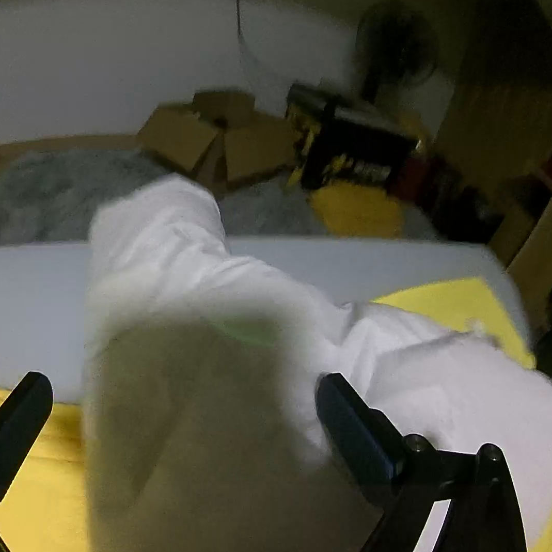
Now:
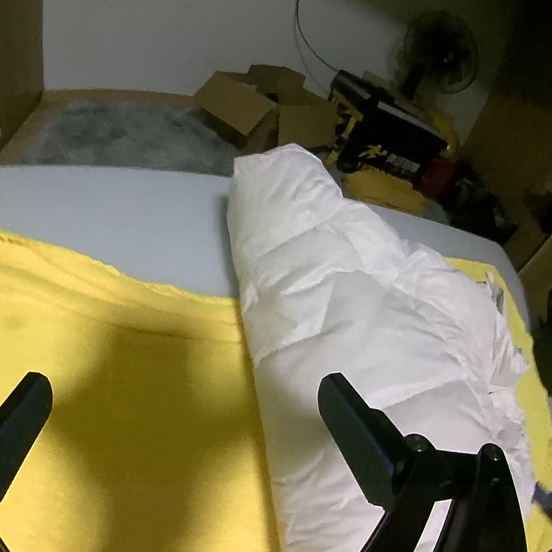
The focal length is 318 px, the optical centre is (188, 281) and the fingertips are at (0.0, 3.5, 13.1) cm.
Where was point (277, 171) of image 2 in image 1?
[124, 225]
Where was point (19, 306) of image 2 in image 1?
out of view
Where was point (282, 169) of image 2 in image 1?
[130, 220]
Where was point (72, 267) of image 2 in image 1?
out of view
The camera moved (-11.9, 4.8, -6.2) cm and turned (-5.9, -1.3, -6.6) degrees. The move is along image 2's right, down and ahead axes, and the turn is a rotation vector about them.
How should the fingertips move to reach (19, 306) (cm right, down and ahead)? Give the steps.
Match in image 1: out of view, so can't triangulate
Depth by eye ≈ 26.5 cm
Right of the camera ≈ -15.8 cm
Down from the camera ≈ 2.4 cm
From the fingertips = (right, down, depth) - fingertips = (-15.8, 2.4, 26.5) - (0.0, 3.5, 13.1) = (-15.8, -1.1, 13.4) cm
Between the fingers? no
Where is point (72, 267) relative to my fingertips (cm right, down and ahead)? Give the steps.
Match in image 1: out of view, so can't triangulate
Depth by eye ≈ 27.4 cm
Right of the camera ≈ -10.5 cm
Down from the camera ≈ -1.2 cm
From the fingertips = (right, down, depth) - fingertips = (-10.5, -1.2, 27.4) - (0.0, 3.5, 13.1) = (-10.5, -4.7, 14.3) cm
Between the fingers? no
